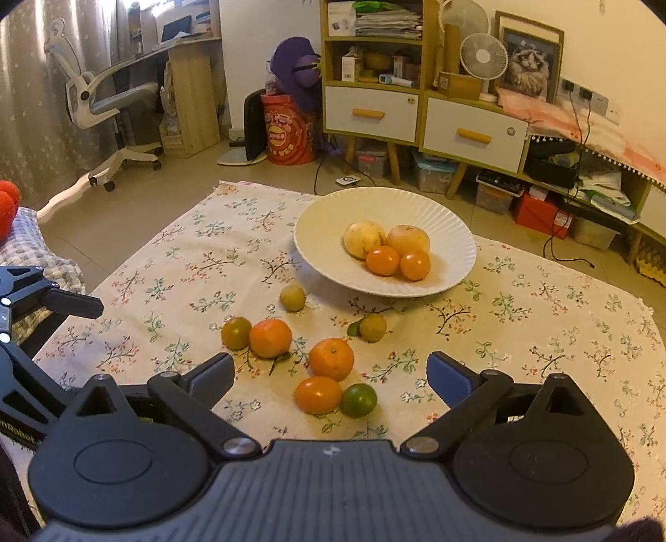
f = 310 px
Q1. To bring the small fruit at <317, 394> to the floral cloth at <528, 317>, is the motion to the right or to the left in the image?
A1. Right.

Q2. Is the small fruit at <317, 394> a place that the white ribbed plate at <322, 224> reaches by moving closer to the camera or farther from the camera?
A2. Closer.

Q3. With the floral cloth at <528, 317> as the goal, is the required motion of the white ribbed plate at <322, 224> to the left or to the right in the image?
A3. Right.

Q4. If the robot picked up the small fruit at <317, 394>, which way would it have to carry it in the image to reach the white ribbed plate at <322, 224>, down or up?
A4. Up.

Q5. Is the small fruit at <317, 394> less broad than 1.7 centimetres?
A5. No.

